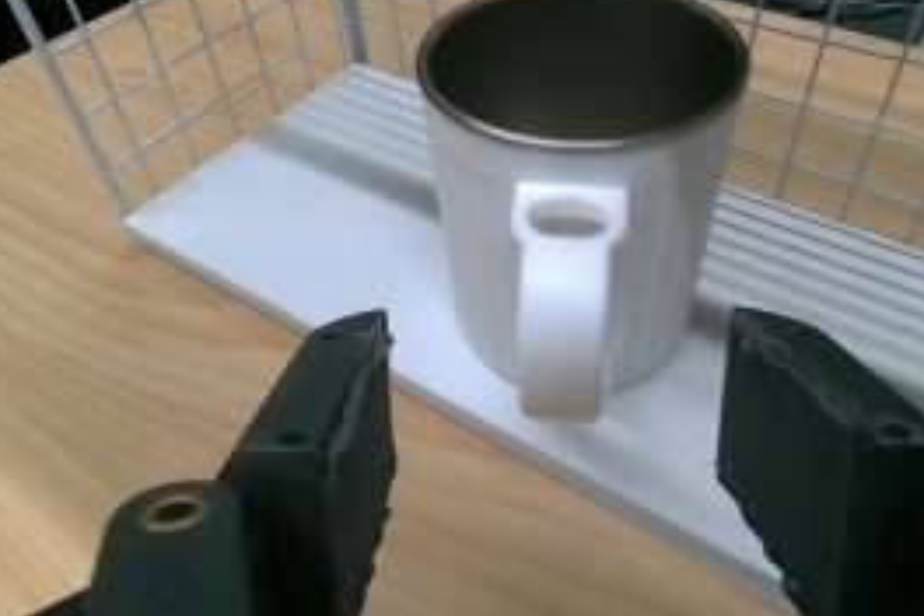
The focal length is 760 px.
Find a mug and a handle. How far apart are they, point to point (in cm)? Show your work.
Mug: at (582, 75), depth: about 24.7 cm
Handle: at (565, 215), depth: about 18.0 cm
Offset across the image: about 5.5 cm
Depth offset = 24.7 - 18.0 = 6.7 cm
Straight-line distance = sqrt(offset across the image^2 + depth offset^2) = sqrt(5.5^2 + 6.7^2) = 8.7 cm
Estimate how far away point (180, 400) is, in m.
0.277
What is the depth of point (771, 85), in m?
0.395
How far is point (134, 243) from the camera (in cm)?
33.9
